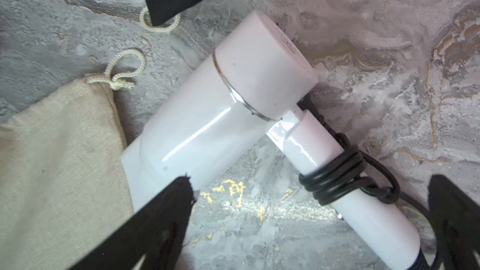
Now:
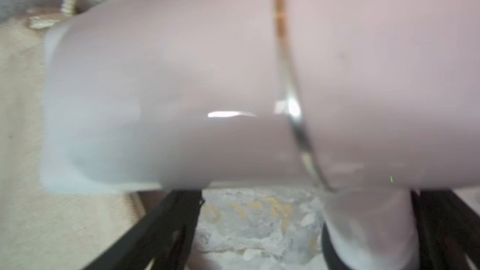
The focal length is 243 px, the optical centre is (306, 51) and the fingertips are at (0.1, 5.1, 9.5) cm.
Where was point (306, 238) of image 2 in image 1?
[255, 209]
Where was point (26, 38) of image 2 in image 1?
[82, 89]
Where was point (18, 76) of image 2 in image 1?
[71, 114]
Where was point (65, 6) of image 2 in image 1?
[107, 72]
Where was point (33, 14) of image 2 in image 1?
[88, 76]
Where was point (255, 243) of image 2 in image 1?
[220, 224]
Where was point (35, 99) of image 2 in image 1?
[80, 127]
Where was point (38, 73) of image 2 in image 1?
[85, 110]
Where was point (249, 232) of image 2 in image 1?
[215, 215]
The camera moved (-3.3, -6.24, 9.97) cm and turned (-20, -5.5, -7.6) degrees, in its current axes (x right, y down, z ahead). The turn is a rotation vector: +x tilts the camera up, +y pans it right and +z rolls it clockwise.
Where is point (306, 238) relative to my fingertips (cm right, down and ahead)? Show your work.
In image 1: (255, 209)
Lens distortion: small
Without the rotation = (255, 209) rotated by (20, 5.5, 7.6) degrees = (272, 101)
Shift in y = 101 - 238 = -137 px
Pixels from centre = 101 - 51 = 50 px
Depth = (focal length * move down - pixels from centre * move ahead) / shift = (243 * (-6.24) - 50 * 9.97) / (-137) = (-1516.32 - 498.5) / (-137) = -2014.82 / (-137) = 14.7 cm
Right of the camera ~ 0.0 cm
Down from the camera ~ 10.5 cm
From the fingertips = (right, down, depth) - fingertips = (0.0, 10.5, 14.7) - (0.1, 5.1, 9.5) = (-0.1, 5.4, 5.2) cm
Would closing now pinch that exact spot? no
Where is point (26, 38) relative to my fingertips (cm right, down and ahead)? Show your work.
In image 1: (82, 89)
Lens distortion: small
Without the rotation = (82, 89) rotated by (20, 5.5, 7.6) degrees = (119, -23)
Shift in x = 119 - 26 = 93 px
Pixels from centre = 119 - 306 = -187 px
Depth = (focal length * move right - pixels from centre * move ahead) / shift = (243 * (-3.3) - (-187) * 9.97) / 93 = (-801.9 - (-1864.39)) / 93 = 1062.49 / 93 = 11.4 cm
Right of the camera = (x - centre x) * depth / focal length = (26 - 306) * 11.4 / 243 = -13.1 cm
Down from the camera = (y - centre y) * depth / focal length = (38 - 51) * 11.4 / 243 = -0.6 cm
From the fingertips = (right, down, depth) - fingertips = (-13.1, -0.6, 11.4) - (0.1, 5.1, 9.5) = (-13.2, -5.7, 1.9) cm
Would closing now pinch that exact spot? no
